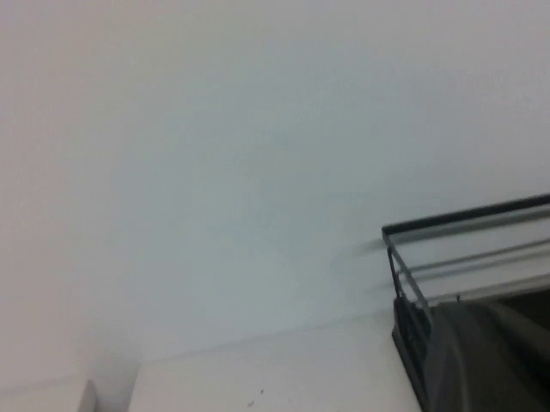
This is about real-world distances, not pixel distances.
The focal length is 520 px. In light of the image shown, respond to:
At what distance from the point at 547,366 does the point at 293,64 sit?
440mm

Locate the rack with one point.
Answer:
(407, 271)

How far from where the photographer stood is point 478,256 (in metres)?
0.607

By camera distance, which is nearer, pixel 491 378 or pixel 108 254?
pixel 491 378

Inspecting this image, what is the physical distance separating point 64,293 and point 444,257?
0.434 m

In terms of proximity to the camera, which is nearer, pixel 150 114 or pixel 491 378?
pixel 491 378

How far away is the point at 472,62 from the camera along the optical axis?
50.6 cm

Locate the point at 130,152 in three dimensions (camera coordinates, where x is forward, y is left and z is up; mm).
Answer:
(519, 141, 61)

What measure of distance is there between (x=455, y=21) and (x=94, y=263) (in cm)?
44.1

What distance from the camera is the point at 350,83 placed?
50.5 centimetres

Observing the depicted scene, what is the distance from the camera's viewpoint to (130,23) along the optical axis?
465 mm

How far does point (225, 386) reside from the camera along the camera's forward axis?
0.578 meters

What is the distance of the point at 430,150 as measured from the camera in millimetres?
544

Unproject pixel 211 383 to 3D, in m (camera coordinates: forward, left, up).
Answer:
(0.588, 0.067, -0.192)

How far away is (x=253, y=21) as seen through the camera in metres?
0.472

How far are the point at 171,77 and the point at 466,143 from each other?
307mm

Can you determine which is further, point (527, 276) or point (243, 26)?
point (527, 276)

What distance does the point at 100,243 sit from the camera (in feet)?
1.843
